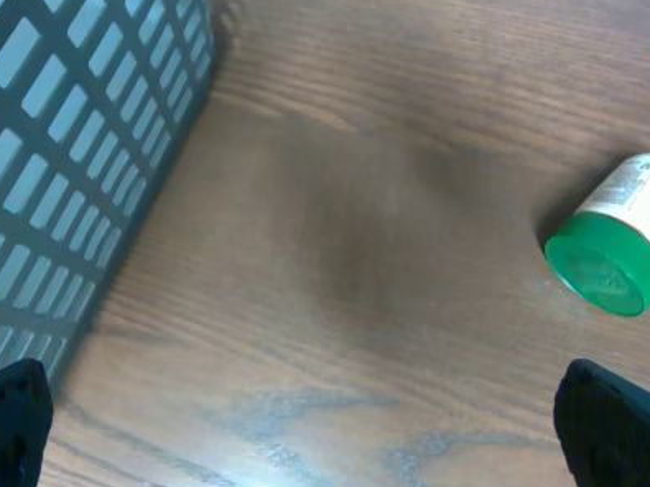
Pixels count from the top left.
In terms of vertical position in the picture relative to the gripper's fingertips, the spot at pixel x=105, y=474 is further down.
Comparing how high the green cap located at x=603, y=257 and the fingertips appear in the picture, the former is higher.
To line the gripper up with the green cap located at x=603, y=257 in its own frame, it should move 17 cm right and 9 cm down.
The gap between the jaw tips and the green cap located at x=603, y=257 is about 27 cm.
